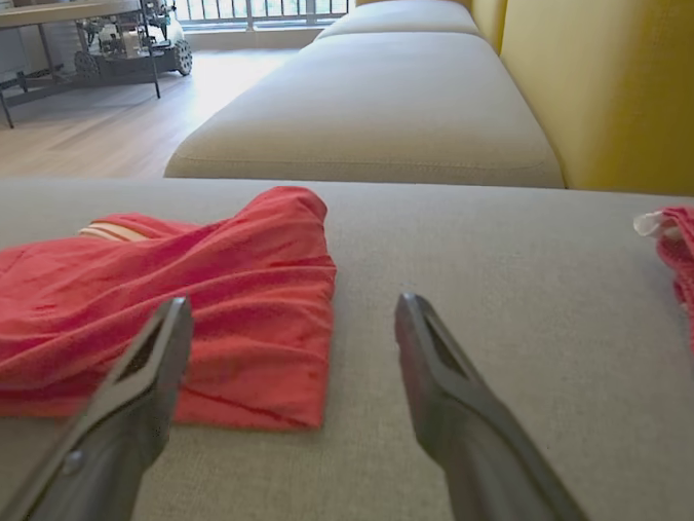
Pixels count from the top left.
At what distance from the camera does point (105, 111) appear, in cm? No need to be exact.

It's roughly 234 centimeters from the lens.

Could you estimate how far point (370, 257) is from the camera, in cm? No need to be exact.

I'd estimate 35 centimeters.

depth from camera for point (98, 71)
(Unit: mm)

Depth: 2791 millimeters.

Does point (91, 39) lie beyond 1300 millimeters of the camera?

Yes.

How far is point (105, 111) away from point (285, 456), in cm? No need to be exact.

Around 255 centimeters, point to point.

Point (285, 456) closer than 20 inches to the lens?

Yes.

